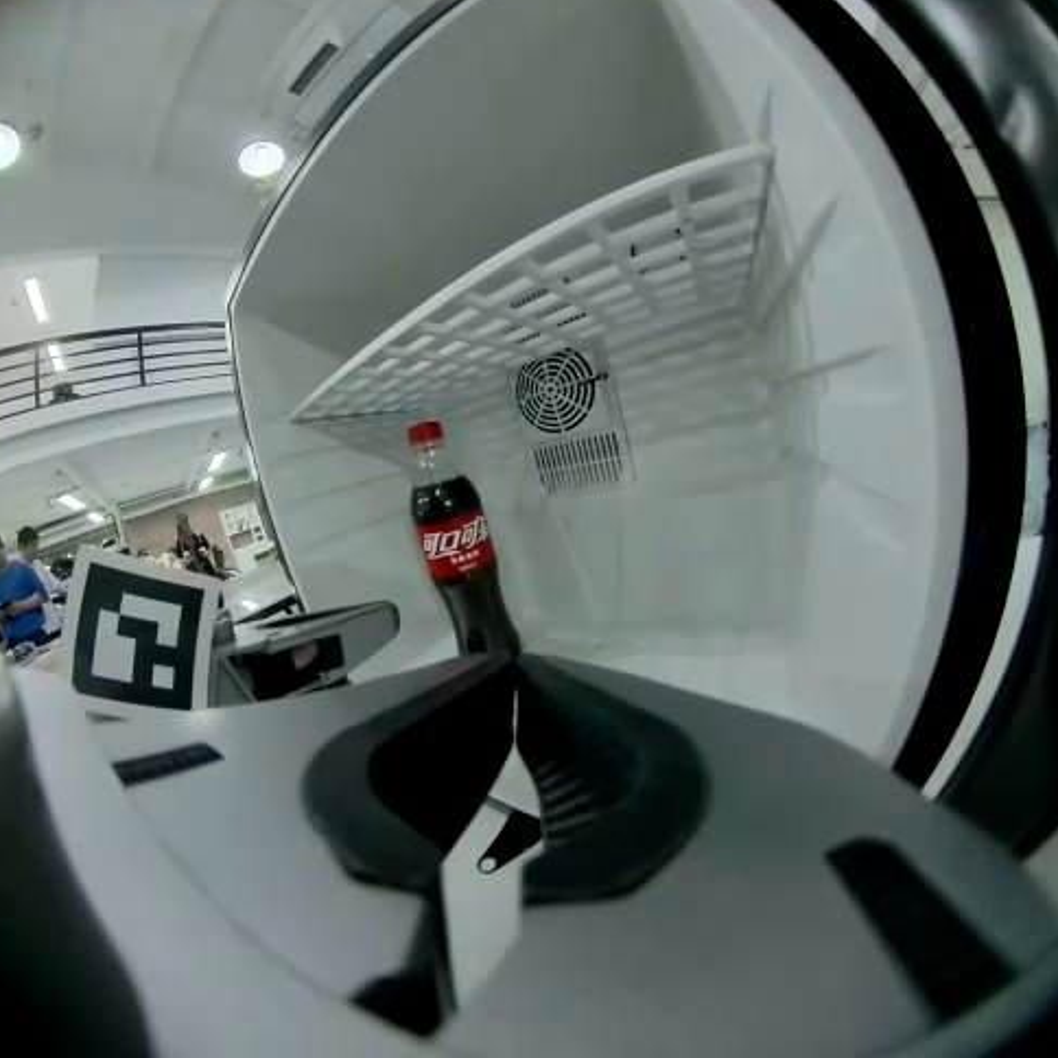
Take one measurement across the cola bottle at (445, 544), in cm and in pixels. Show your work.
Actual size ≈ 5.7 cm
Edge pixels: (422, 551), (487, 532)
Size in pixels = √((487 - 422)² + (551 - 532)²) = 68 px
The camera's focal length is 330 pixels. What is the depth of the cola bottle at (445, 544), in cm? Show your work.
Depth = focal length · actual size / size in pixels = 330 · 5.7 / 68 = 27.7 cm
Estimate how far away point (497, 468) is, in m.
0.369
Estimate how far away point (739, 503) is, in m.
0.247
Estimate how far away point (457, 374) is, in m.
0.285
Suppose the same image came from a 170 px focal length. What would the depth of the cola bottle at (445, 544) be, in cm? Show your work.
Depth = focal length · actual size / size in pixels = 170 · 5.7 / 68 = 14.2 cm
